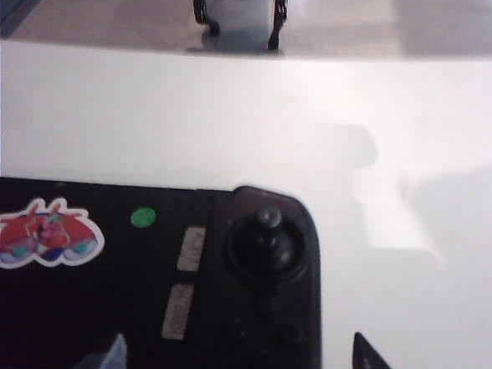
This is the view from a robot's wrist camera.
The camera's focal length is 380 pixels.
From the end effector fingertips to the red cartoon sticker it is 4.1 inches.
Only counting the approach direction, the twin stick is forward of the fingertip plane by 2.2 inches.
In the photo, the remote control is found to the left of the gripper.
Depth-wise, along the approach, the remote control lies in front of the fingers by 1.6 inches.
